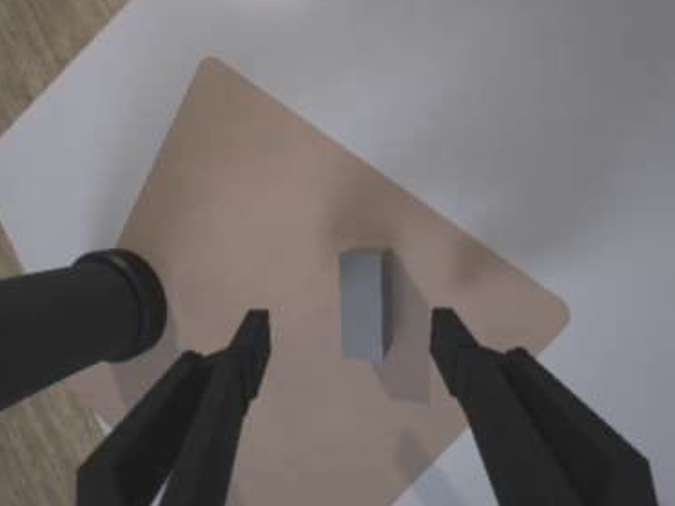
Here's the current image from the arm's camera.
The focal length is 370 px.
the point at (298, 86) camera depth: 9.2 in.
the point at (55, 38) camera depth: 48.4 in.
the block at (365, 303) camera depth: 8.2 in.
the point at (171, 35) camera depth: 10.2 in.
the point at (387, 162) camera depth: 8.8 in.
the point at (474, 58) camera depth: 7.9 in.
